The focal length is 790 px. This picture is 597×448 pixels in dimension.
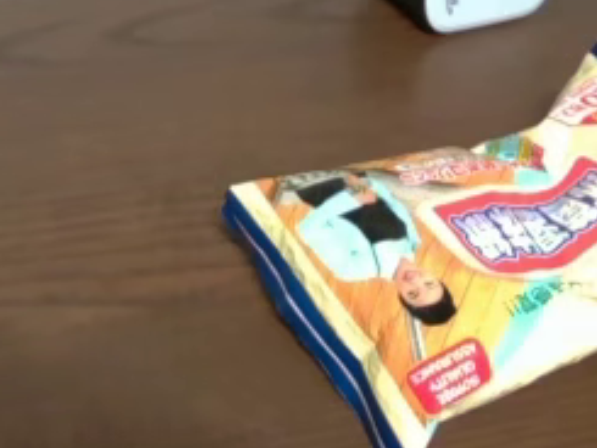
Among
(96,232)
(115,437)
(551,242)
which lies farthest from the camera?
(96,232)

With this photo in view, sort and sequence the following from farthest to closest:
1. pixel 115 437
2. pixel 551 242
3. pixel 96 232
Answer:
pixel 96 232
pixel 551 242
pixel 115 437

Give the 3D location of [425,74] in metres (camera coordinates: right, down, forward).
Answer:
(0.071, -0.085, 0.463)

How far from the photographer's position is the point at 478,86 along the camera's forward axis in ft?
1.486

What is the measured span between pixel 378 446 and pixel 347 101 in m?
0.222

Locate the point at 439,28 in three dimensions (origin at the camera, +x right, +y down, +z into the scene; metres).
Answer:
(0.084, -0.118, 0.489)

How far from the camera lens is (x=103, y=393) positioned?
288mm

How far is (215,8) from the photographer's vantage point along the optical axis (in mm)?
528

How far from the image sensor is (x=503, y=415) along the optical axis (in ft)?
0.935

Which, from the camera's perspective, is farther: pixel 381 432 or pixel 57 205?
pixel 57 205

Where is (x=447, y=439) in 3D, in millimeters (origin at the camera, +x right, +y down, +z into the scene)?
(50, 74, 277)

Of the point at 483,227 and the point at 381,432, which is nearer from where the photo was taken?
the point at 381,432

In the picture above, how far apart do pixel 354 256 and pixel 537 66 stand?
0.221 metres

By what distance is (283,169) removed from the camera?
393mm

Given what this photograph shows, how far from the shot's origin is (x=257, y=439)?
0.275 m

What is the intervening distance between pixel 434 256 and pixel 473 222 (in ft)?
0.077

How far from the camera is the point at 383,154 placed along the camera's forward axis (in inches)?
15.90

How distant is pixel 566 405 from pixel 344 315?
0.275ft

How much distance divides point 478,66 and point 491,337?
22.2 centimetres

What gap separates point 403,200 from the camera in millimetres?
327

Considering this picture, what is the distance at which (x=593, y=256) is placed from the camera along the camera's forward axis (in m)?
0.311

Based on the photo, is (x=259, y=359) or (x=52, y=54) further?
(x=52, y=54)

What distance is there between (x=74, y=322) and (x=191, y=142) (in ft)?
0.434
